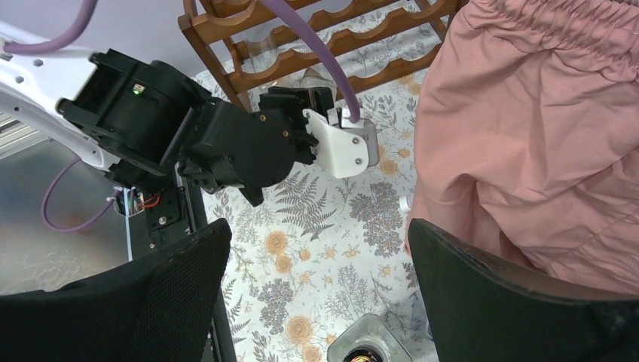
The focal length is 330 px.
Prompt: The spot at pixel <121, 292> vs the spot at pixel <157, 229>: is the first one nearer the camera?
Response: yep

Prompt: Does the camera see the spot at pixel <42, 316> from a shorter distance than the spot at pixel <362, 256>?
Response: yep

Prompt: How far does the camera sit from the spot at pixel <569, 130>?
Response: around 8.9 inches

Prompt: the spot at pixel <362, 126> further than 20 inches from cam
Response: nope

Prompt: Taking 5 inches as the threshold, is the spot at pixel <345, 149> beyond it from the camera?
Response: yep

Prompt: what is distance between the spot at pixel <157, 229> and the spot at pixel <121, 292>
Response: around 24.3 inches

